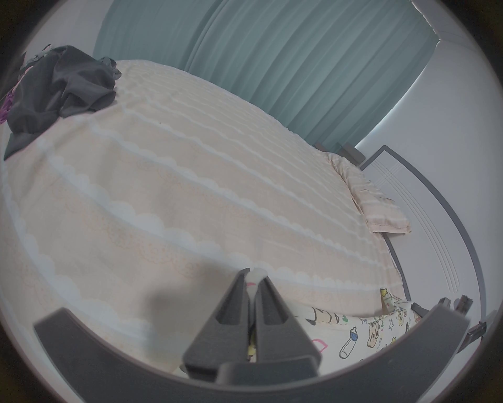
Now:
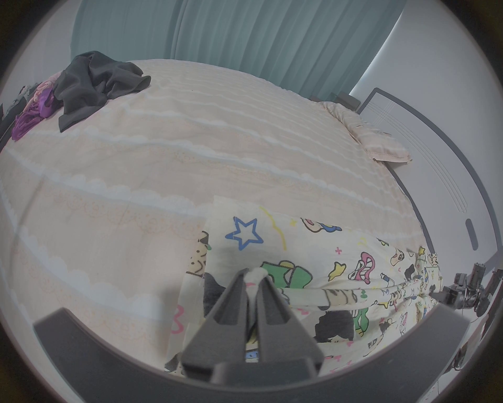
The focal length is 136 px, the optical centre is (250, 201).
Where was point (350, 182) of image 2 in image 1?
[346, 308]
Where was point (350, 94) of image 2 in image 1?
[356, 147]
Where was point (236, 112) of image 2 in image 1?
[202, 182]
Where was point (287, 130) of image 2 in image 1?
[279, 222]
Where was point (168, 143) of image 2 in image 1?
[56, 272]
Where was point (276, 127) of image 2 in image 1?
[263, 219]
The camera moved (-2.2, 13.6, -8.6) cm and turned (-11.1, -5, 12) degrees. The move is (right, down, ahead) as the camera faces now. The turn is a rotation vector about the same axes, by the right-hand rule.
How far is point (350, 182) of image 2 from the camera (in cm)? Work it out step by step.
Match in image 1: (346, 308)
Lens distortion: too large to triangulate
Depth: about 24.0 cm
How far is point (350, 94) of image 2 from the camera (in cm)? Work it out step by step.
Match in image 1: (356, 147)
Lens distortion: too large to triangulate
Depth: about 96.0 cm
